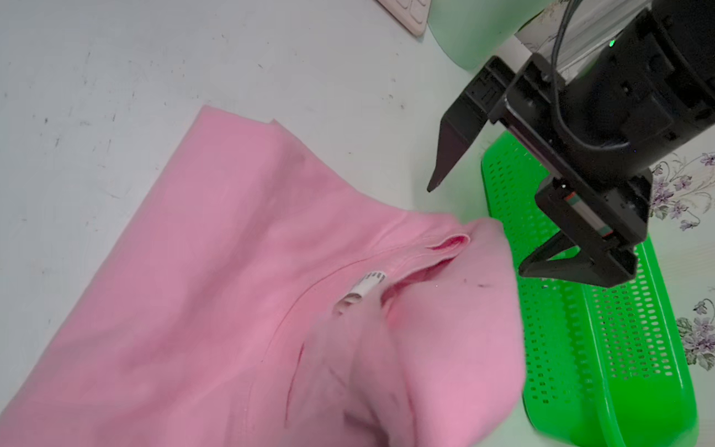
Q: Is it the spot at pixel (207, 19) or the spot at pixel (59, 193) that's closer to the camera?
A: Should be the spot at pixel (59, 193).
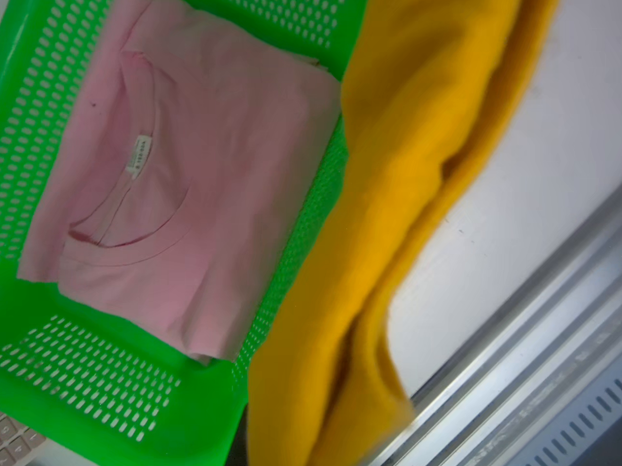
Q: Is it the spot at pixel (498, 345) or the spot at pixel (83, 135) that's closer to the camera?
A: Should be the spot at pixel (83, 135).
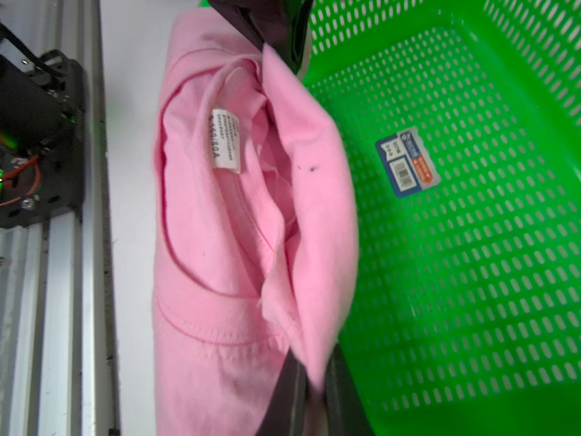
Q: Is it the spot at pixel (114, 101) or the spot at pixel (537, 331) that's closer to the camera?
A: Should be the spot at pixel (537, 331).
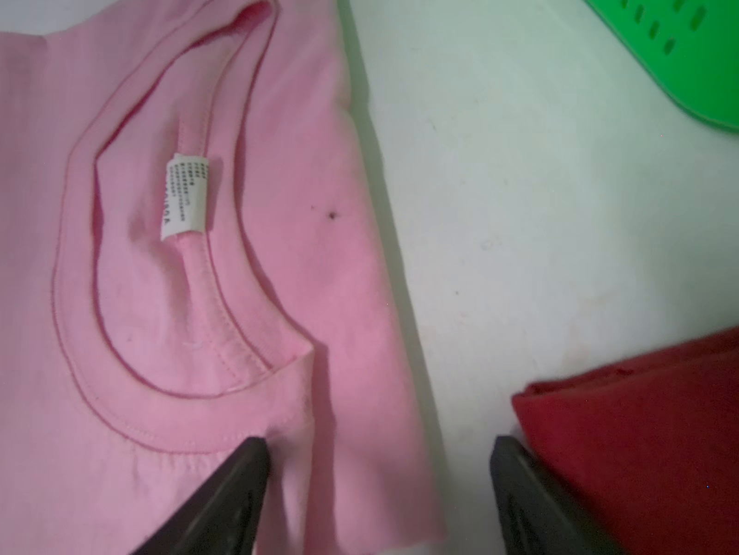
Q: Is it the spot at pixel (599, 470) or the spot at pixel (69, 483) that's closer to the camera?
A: Should be the spot at pixel (599, 470).
